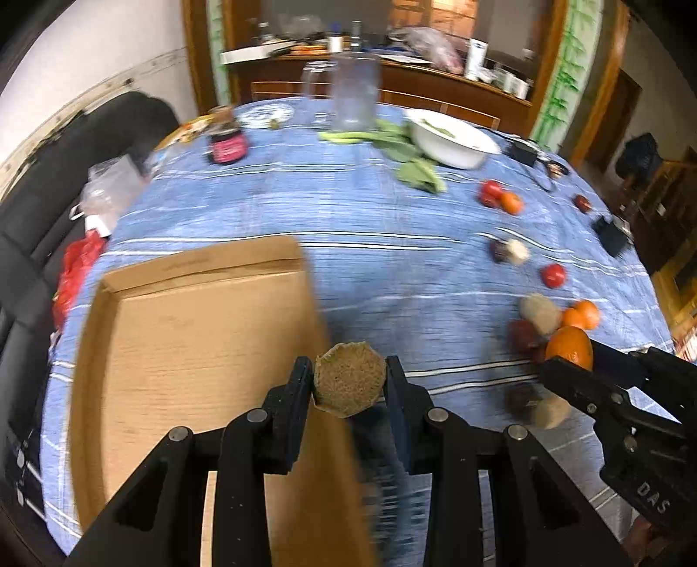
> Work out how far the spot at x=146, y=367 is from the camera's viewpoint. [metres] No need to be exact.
I'd estimate 0.17 metres.
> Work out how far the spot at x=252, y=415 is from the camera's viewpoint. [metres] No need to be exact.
I'd estimate 0.08 metres.
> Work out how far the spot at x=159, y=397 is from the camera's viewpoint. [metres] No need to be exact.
I'd estimate 0.15 metres.
